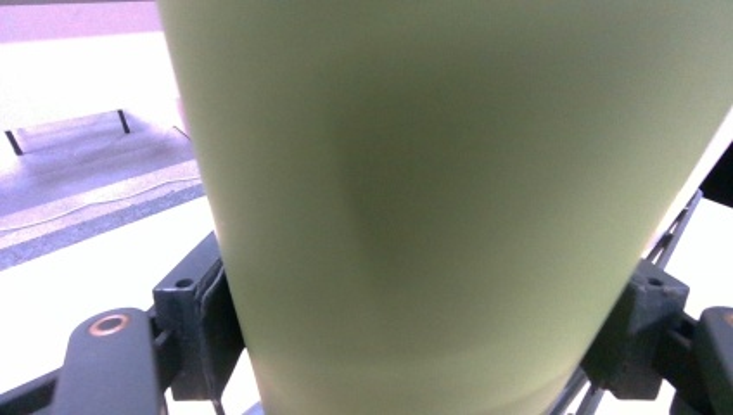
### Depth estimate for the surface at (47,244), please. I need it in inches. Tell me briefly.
Along the camera's viewing axis, the surface at (47,244) is 47.8 inches out.

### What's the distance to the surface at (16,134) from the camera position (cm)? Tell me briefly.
In camera coordinates, the surface at (16,134) has a depth of 181.0 centimetres.

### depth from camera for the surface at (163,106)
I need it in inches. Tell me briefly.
Looking through the camera, the surface at (163,106) is about 86.2 inches away.

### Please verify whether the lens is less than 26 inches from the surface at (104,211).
no

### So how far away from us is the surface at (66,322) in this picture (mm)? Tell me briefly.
The range from the camera to the surface at (66,322) is 222 millimetres.

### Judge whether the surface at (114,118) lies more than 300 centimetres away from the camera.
no

